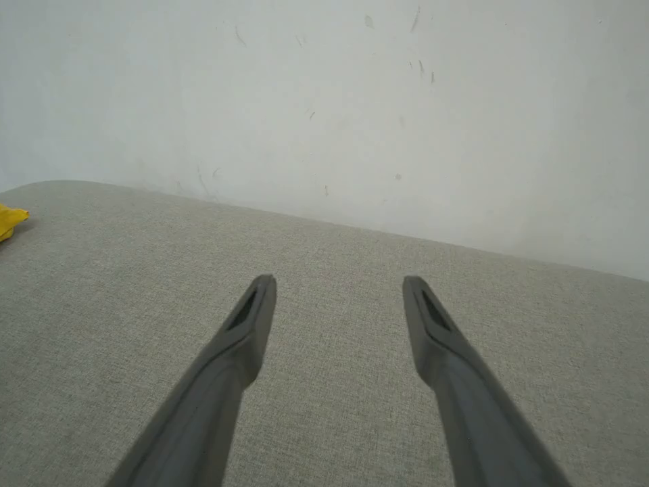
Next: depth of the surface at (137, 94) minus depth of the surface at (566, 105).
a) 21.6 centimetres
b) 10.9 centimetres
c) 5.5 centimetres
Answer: a
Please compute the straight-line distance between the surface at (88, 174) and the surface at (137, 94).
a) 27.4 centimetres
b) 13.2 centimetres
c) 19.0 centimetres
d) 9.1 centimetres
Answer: a
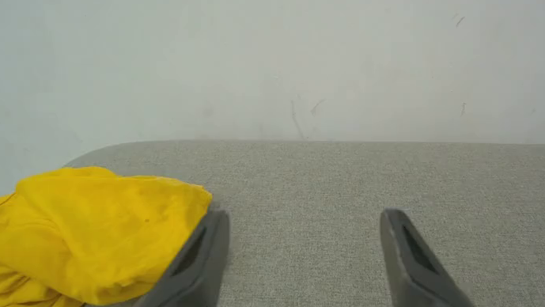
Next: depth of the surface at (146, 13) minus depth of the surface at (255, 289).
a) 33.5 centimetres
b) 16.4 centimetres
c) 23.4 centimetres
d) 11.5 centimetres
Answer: a
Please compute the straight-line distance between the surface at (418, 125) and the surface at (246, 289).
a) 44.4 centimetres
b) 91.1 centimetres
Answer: a
